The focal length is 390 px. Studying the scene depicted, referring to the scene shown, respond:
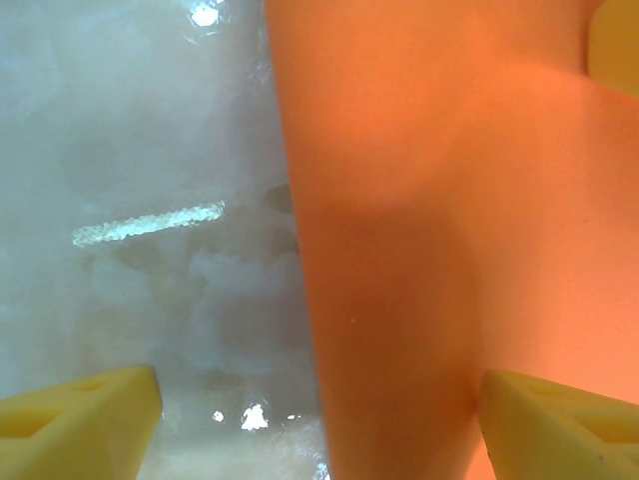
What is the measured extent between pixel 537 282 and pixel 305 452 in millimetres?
72

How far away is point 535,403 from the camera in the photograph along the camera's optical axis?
0.07 m

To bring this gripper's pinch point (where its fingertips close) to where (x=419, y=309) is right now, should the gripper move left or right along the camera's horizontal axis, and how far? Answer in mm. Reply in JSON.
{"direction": "right", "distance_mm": 24}

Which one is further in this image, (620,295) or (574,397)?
(620,295)

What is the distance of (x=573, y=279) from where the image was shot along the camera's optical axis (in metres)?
0.10

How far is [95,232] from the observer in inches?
3.35

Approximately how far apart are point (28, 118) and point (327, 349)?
0.08 meters

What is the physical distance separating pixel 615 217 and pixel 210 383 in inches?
4.15

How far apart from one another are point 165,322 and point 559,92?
0.10 m

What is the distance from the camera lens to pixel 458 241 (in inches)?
3.55

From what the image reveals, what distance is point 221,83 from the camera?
0.08 metres

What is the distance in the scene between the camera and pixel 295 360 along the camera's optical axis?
95 mm

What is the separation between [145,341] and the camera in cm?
9.0

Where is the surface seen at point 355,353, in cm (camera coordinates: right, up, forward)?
(1.0, -2.6, 9.2)

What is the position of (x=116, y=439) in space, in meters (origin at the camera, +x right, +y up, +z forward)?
(-0.039, -0.039, 0.078)

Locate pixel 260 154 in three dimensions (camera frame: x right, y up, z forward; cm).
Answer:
(-1.2, 1.9, 8.6)

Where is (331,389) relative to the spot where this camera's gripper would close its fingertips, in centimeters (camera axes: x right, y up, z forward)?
(0.4, -0.1, 0.1)

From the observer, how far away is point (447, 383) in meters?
0.10

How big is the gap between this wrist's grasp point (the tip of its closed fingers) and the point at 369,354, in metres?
0.01

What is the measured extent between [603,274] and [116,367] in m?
0.12

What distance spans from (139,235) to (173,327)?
0.073ft

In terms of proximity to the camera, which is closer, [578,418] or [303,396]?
[578,418]

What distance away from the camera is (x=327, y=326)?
0.299ft

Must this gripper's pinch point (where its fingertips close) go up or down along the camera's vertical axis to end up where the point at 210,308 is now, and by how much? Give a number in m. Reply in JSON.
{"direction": "up", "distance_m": 0.019}
